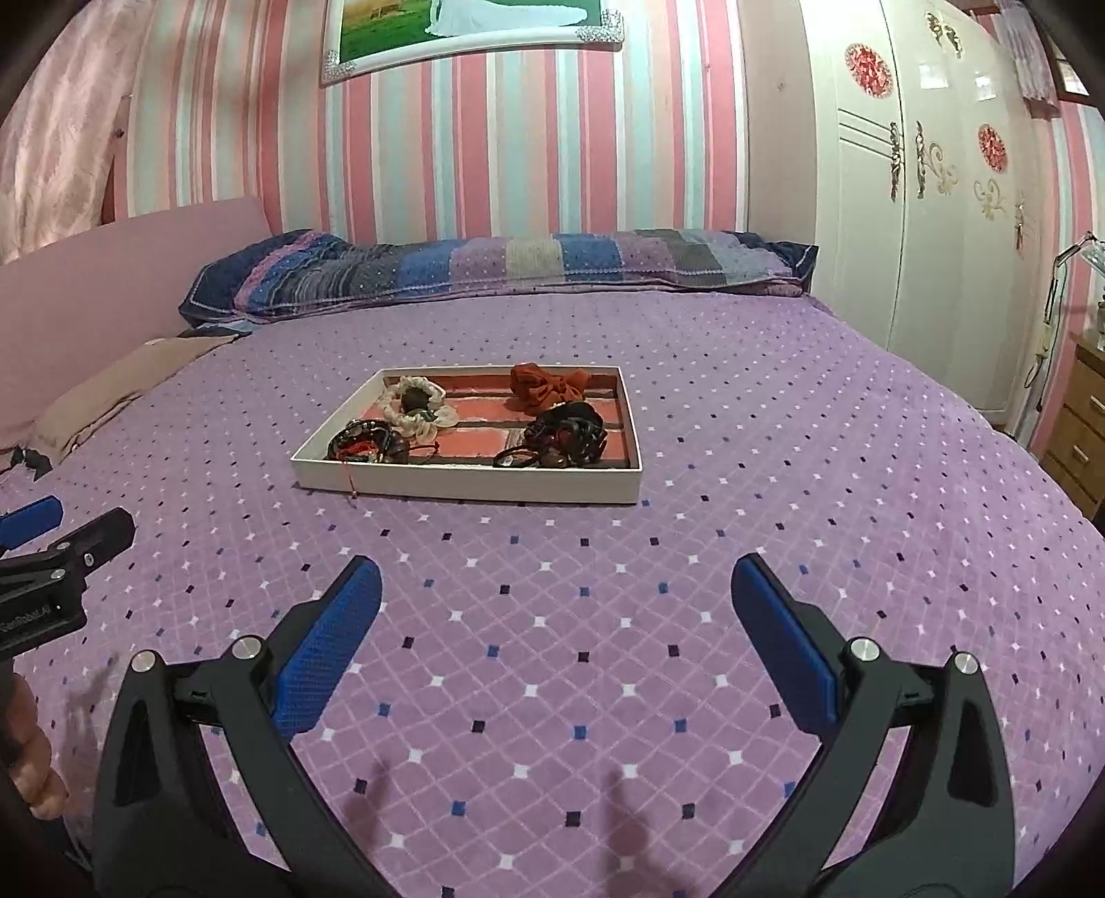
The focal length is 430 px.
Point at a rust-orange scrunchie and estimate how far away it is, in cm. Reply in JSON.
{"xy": [539, 391], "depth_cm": 49.0}
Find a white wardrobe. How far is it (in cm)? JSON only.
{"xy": [896, 260], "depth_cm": 103.1}
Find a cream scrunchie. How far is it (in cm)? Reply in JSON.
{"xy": [420, 428], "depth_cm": 45.3}
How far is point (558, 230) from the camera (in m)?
1.658
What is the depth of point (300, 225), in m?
1.622
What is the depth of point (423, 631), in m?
0.241
